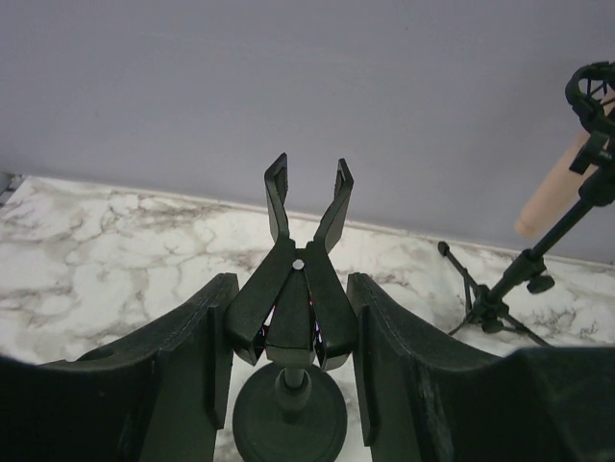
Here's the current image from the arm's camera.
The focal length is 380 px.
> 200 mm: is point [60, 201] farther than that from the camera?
yes
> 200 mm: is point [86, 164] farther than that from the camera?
yes
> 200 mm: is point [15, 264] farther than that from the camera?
yes
